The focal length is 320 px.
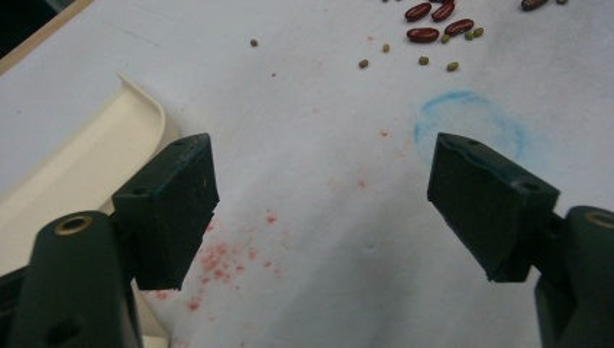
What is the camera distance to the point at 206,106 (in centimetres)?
20.1

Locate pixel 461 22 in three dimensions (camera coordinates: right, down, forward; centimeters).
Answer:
(8.6, -8.4, 17.3)

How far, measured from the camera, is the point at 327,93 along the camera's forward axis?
17.9cm

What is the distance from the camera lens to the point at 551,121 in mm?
137

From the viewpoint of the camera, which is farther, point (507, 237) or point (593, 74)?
point (593, 74)

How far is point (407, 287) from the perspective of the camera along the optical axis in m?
0.120

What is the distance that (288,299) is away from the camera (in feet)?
0.426

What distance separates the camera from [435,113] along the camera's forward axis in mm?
154

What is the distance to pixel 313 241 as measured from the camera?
5.48 inches

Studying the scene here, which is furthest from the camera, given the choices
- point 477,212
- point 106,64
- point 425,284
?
point 106,64

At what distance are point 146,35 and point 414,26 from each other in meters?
0.219

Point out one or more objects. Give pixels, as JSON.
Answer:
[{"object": "faint blue ring", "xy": [467, 126]}]

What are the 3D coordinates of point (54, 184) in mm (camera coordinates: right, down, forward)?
(-164, 7, 203)

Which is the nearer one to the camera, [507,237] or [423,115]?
[507,237]

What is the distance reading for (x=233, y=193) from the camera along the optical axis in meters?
0.163

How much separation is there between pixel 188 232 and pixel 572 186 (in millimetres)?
142

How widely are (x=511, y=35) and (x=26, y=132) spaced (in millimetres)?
339

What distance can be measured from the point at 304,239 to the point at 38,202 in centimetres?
18.0
